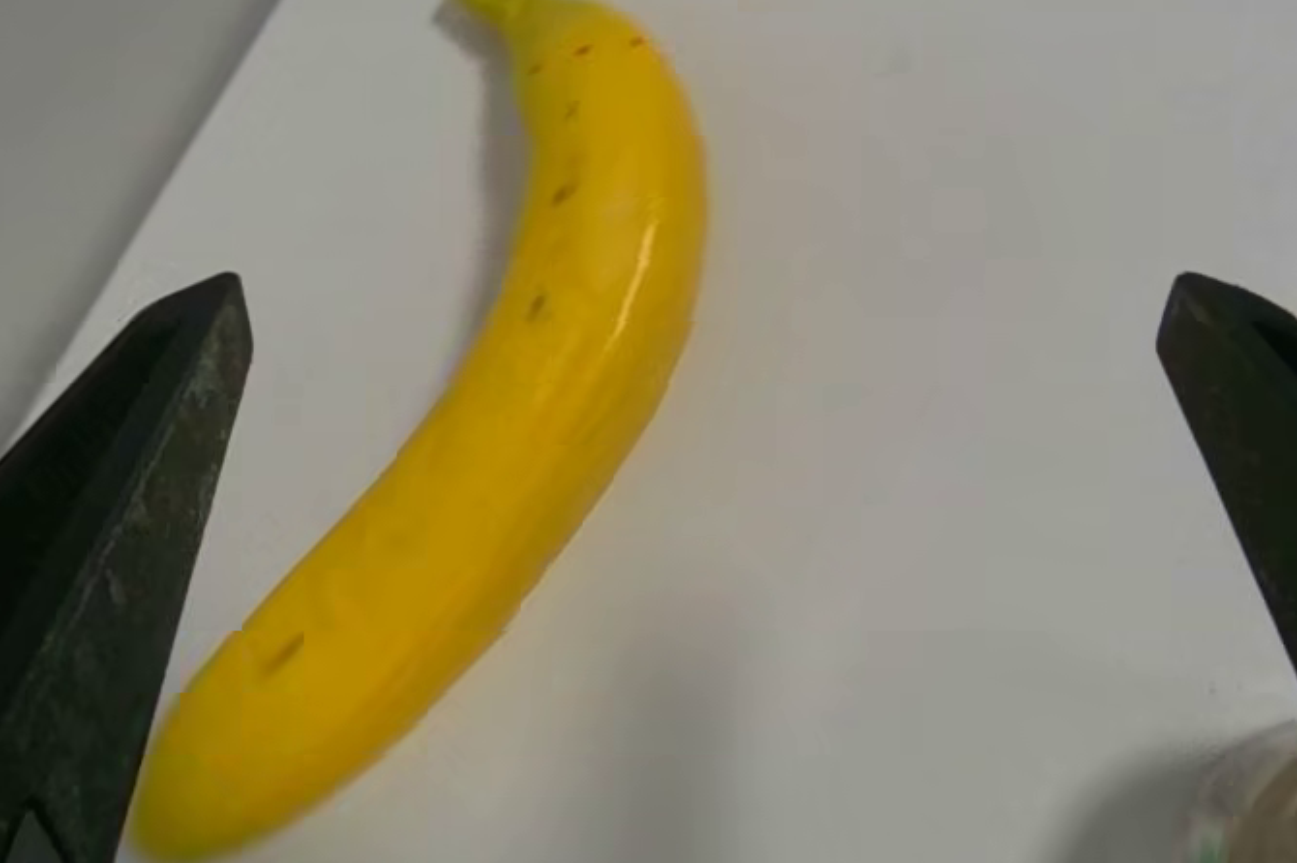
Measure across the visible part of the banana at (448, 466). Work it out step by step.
Actual size ~ 16.5 cm
Edge pixels: (317, 804), (623, 18)
Size in pixels = sqrt((623 - 317)**2 + (804 - 18)**2) = 843 px
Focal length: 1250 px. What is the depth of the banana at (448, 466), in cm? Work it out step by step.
Distance from the camera = focal length * actual size / size in pixels = 1250 * 16.5 / 843 = 24.5 cm
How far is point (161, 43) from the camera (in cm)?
28.9
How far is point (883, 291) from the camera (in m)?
0.26
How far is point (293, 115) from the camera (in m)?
0.30
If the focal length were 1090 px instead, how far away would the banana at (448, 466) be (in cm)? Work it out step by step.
Distance from the camera = focal length * actual size / size in pixels = 1090 * 16.5 / 843 = 21.3 cm
